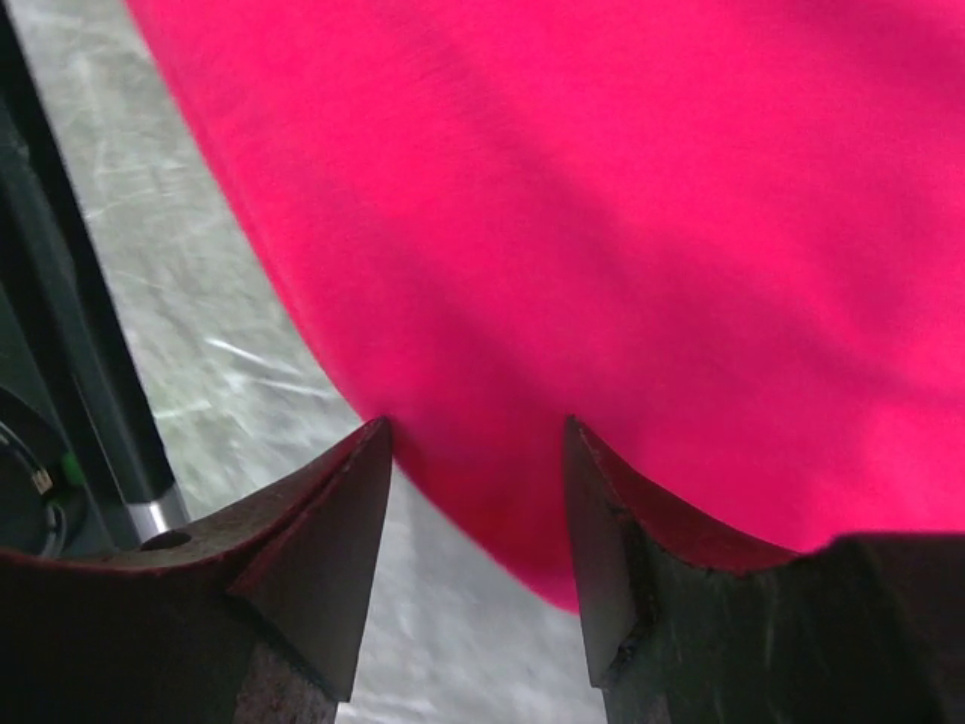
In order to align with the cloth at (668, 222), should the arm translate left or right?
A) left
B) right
B)
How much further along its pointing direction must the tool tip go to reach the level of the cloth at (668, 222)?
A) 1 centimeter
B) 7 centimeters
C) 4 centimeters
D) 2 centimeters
D)
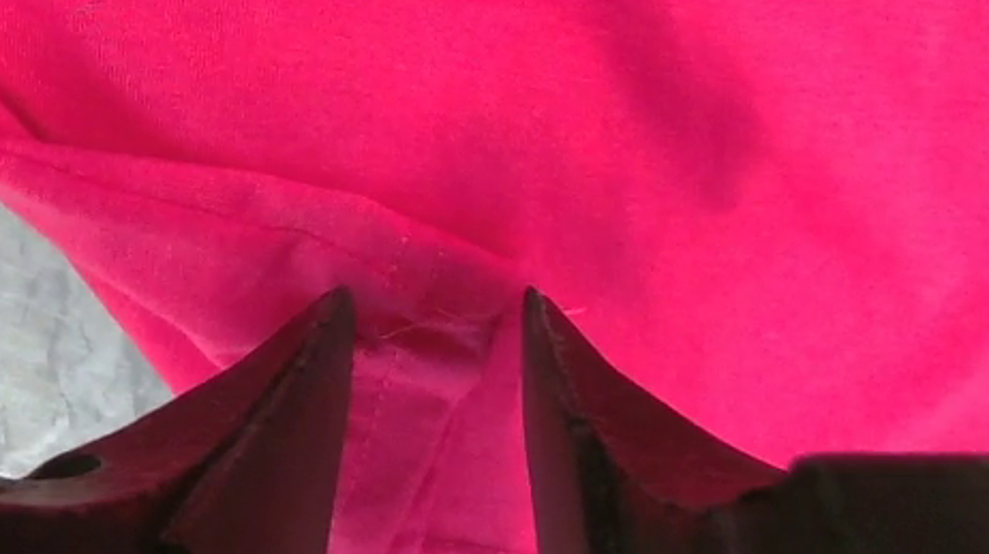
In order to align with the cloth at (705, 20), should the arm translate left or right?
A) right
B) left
A)
